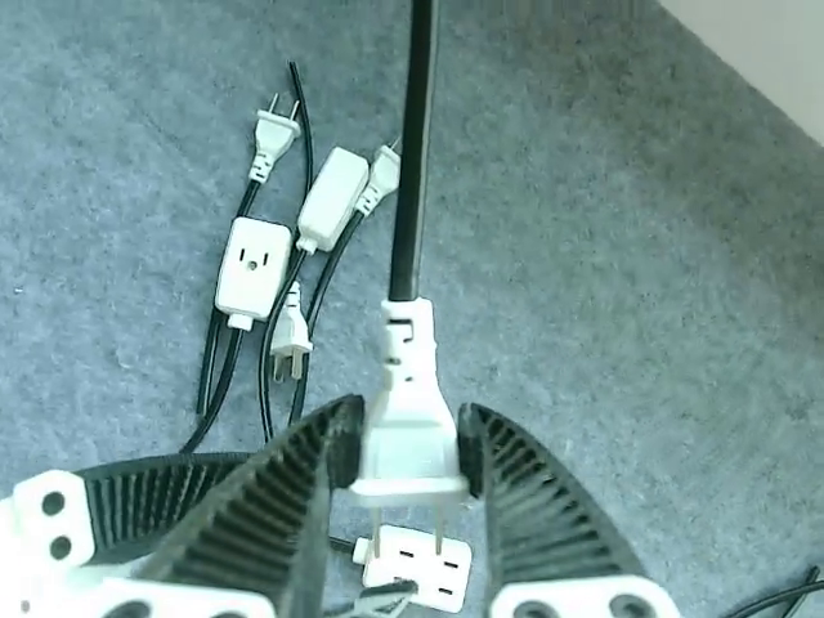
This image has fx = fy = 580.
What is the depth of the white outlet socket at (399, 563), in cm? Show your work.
Real size: about 5.7 cm
Opposite edges: (354, 552), (468, 580)
Apparent size = sqrt((468 - 354)^2 + (580 - 552)^2) = 117 px
Depth = focal length * real size / apparent size = 580 * 5.7 / 117 = 28.3 cm
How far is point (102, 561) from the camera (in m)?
0.14
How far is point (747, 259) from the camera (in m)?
0.36
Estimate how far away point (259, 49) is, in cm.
34.9
